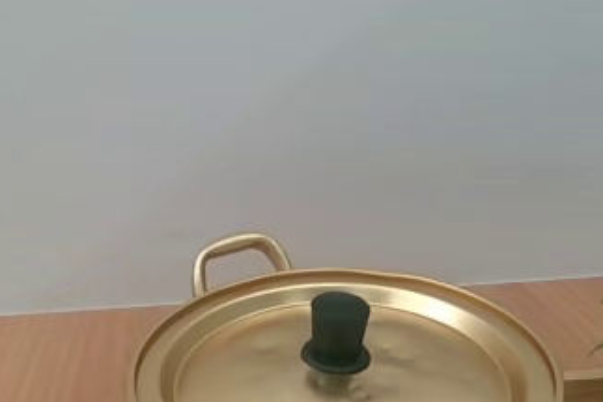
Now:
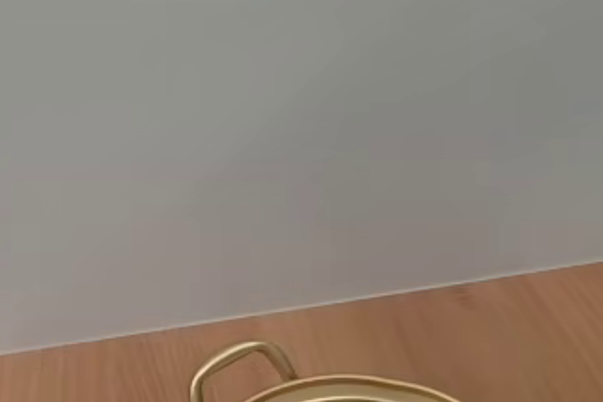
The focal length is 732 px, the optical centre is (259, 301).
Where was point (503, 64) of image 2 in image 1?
[485, 51]
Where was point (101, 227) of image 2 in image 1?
[128, 179]
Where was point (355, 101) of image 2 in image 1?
[358, 74]
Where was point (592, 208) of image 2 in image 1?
[579, 214]
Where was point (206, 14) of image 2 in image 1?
out of view
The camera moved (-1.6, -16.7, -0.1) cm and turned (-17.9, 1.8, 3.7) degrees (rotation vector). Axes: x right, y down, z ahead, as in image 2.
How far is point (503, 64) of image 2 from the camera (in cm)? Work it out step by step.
Same point in image 1: (485, 51)
Lens distortion: small
Without the rotation = (485, 51) rotated by (17.9, -1.8, -3.7) degrees = (471, -258)
Disparity in y = -258 - 64 = -322 px
Pixels from centre = -258 - 301 = -559 px
Depth = (focal length * move down - pixels from centre * move ahead) / disparity = (732 * (-16.7) - (-559) * (-0.1)) / (-322) = (-12224.4 - 55.9) / (-322) = -12280.3 / (-322) = 38.1 cm
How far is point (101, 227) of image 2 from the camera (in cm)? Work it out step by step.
Same point in image 1: (128, 179)
Lens distortion: small
Without the rotation = (128, 179) rotated by (17.9, -1.8, -3.7) degrees = (72, -68)
Disparity in y = -68 - 227 = -295 px
Pixels from centre = -68 - 301 = -369 px
Depth = (focal length * move down - pixels from centre * move ahead) / disparity = (732 * (-16.7) - (-369) * (-0.1)) / (-295) = (-12224.4 - 36.9) / (-295) = -12261.3 / (-295) = 41.6 cm
